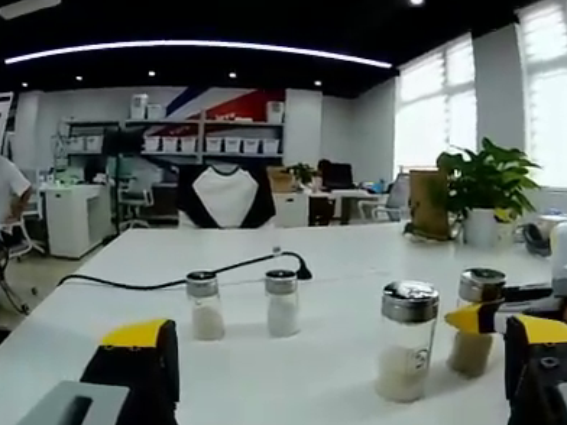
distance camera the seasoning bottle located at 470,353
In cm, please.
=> It's 26.4 centimetres away.
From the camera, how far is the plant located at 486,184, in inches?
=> The depth is 30.5 inches.
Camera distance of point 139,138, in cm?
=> Approximately 343.2 centimetres.
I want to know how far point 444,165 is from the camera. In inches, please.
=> About 37.2 inches from the camera.
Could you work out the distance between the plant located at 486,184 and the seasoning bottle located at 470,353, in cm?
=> Roughly 70.3 centimetres.
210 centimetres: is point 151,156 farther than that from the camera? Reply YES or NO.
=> YES
